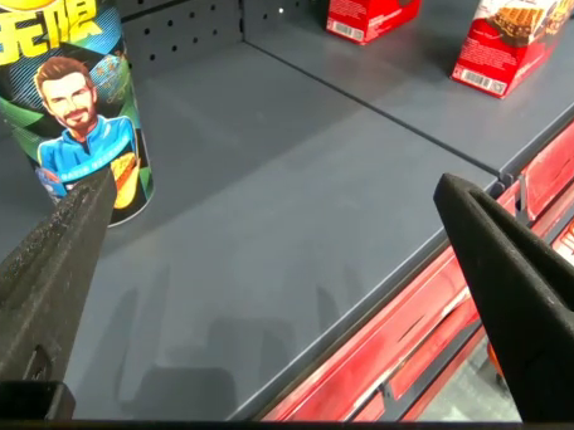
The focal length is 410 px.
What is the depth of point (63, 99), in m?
0.221
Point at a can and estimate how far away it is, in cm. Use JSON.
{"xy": [37, 23], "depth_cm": 19.1}
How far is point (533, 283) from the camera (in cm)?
8.2
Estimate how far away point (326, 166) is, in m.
0.321
